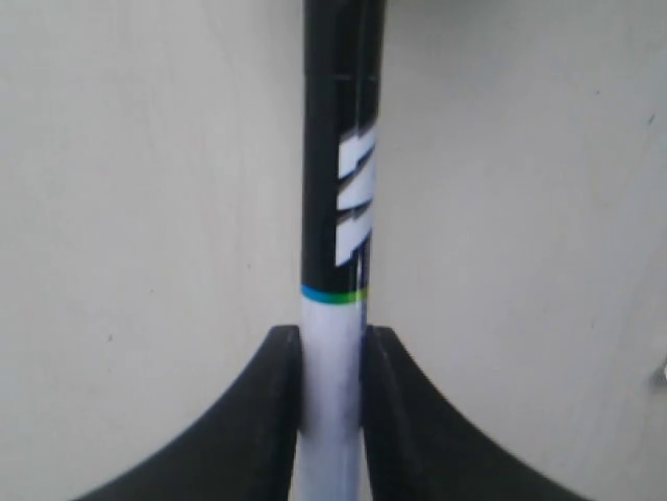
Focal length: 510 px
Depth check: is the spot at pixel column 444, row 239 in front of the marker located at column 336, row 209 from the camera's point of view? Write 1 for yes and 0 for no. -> 0
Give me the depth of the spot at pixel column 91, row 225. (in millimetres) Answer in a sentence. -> Relative to the camera, the spot at pixel column 91, row 225 sits at a depth of 177 mm.
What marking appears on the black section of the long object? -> A white design broken up by slanted dark lines appears on the black section.
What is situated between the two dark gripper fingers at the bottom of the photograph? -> The white section of a long, marker-like object is situated between the two gripper fingers.
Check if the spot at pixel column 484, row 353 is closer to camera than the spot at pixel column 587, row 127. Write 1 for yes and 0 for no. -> 0
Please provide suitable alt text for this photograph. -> A close view of a slender black-and-white object positioned upright in the frame against a pale, speckled surface.
